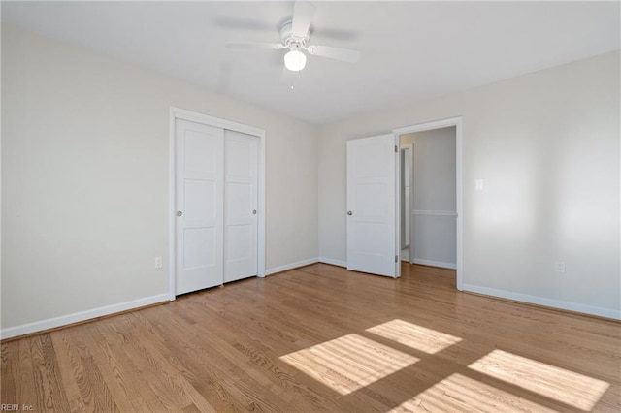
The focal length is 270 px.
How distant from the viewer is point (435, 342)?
2148mm

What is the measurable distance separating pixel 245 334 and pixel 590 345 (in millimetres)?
2723

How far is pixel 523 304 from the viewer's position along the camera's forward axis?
2959 millimetres

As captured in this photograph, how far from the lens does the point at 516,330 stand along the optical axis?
2.35 m

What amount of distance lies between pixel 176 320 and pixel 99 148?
181 centimetres

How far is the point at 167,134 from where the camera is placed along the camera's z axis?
3.06 metres

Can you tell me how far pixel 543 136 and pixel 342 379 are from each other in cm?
319

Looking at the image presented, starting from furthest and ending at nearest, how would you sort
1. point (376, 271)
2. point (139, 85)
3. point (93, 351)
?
point (376, 271) > point (139, 85) > point (93, 351)

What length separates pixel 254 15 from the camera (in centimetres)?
208

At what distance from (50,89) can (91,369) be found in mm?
2329

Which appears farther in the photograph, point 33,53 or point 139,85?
point 139,85

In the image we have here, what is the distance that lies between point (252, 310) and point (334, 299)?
3.09ft

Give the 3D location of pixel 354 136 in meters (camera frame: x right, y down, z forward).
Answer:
(0.75, -1.20, 4.59)

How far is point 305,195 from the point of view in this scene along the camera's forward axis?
4840mm

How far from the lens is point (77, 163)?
248 cm

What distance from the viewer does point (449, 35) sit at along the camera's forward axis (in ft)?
7.58

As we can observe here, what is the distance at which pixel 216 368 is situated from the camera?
5.93 ft

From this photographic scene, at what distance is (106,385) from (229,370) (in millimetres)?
725

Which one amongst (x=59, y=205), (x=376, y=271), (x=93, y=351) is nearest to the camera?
(x=93, y=351)

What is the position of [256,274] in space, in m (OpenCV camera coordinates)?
(-0.82, 1.05, 4.13)

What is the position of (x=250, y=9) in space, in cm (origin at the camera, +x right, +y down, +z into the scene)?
(-45, -147, 202)

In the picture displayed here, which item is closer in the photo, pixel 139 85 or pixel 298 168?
pixel 139 85

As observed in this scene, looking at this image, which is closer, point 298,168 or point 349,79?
point 349,79
